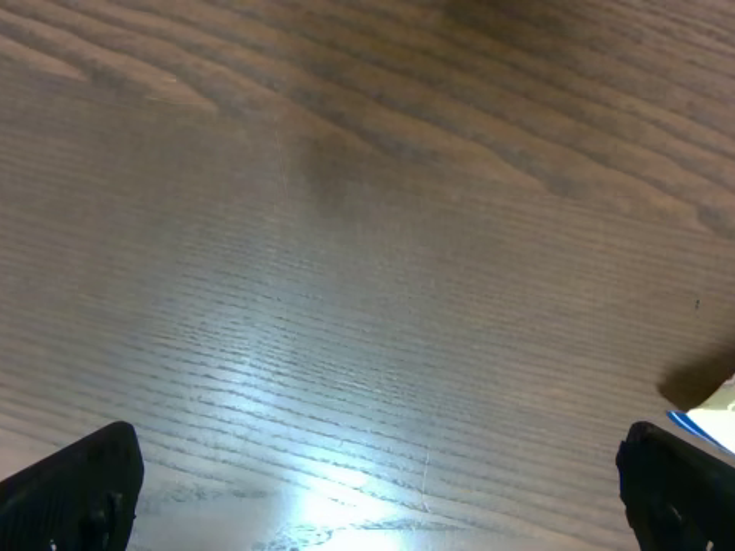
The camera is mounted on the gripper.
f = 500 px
What's the camera's distance to pixel (140, 88)? A rough figure will do. Reply in plain English.
Its depth is about 9 inches.
How much distance lies between pixel (224, 256) and pixel (401, 375), point to point? A rough figure will do. Reply in plain English.
4 inches
Range to pixel (392, 515)? A rough figure will do. Reply in plain English.
Close to 10 inches.
What distance separates pixel (13, 126) from the camera? A rough figure will do. Reply in plain English.
9 inches from the camera.
In this image, is pixel (484, 429) over 20 inches away from the camera?
No.
